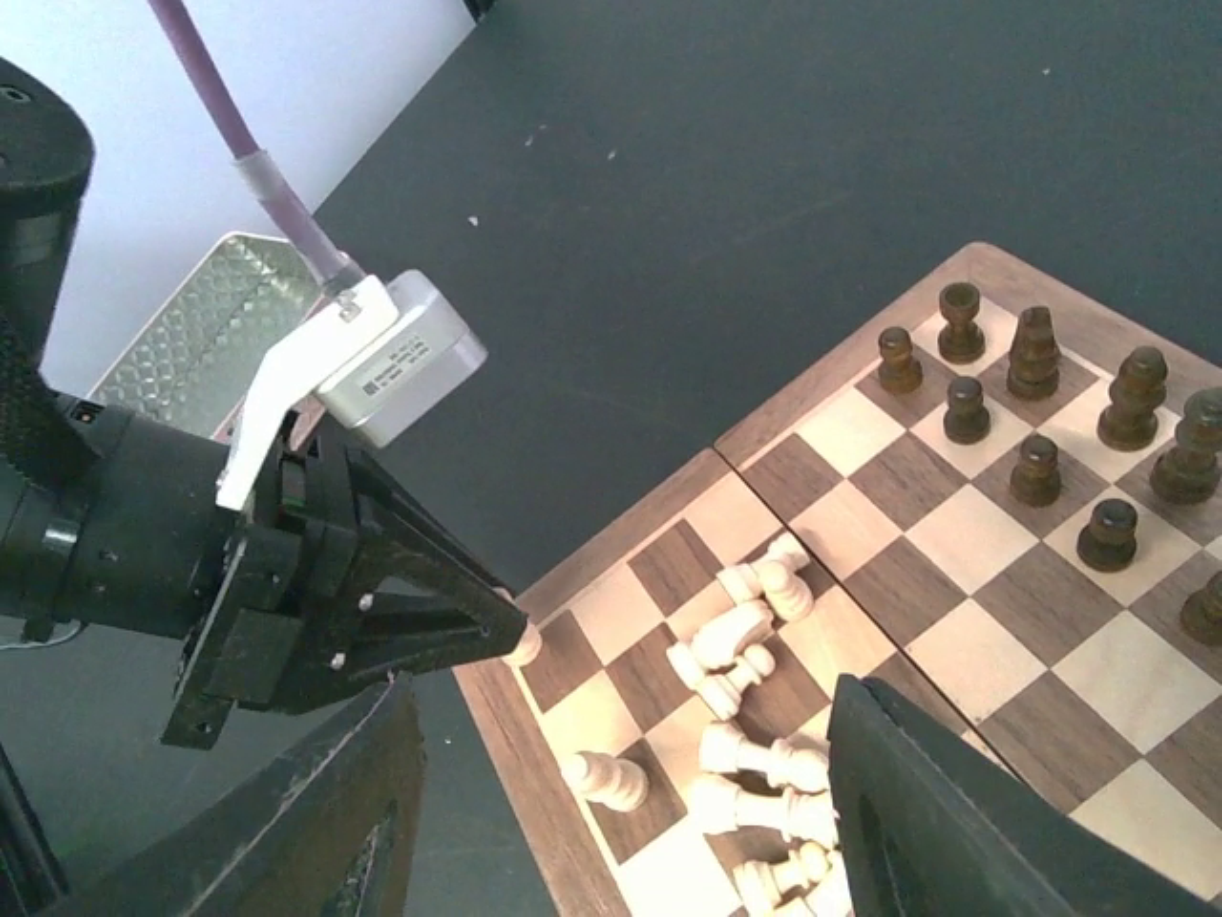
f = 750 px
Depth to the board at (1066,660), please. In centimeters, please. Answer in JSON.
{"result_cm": 22.2}
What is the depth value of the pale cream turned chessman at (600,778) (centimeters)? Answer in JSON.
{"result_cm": 23.5}
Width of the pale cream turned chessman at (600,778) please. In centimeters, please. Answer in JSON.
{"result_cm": 1.5}
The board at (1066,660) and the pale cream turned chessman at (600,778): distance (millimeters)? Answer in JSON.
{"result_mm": 146}
